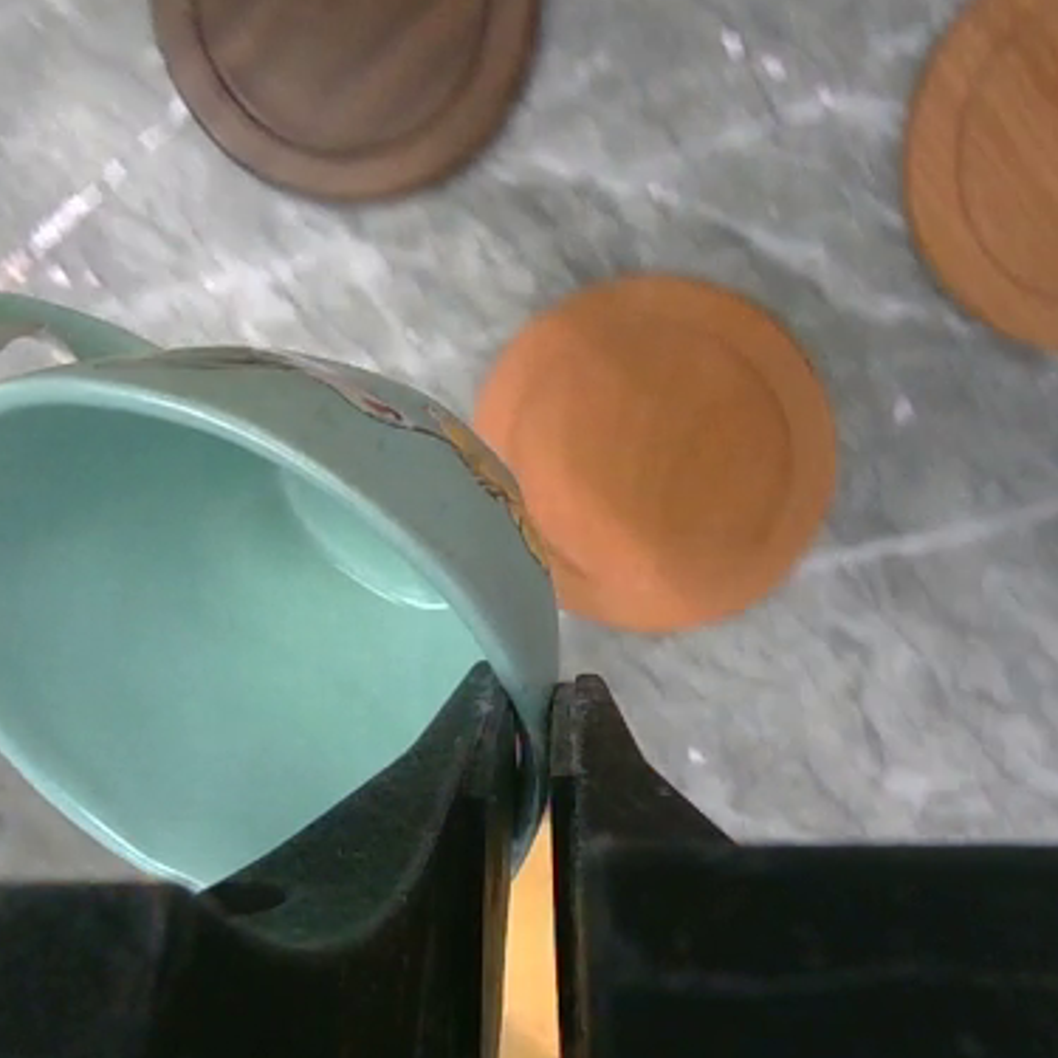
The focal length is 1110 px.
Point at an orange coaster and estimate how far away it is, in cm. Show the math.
Location: (655, 416)
Opposite edges: (590, 288), (745, 604)
Size in the image = √((745 − 590)² + (604 − 288)²) = 352 px
True size ≈ 8.8 cm
Depth = focal length × true size ÷ size in the image = 1110 × 8.8 ÷ 352 = 27.8 cm
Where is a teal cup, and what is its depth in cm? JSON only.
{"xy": [204, 576], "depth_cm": 18.7}
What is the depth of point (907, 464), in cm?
27.3
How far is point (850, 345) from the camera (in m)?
0.265
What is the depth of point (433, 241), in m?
0.269
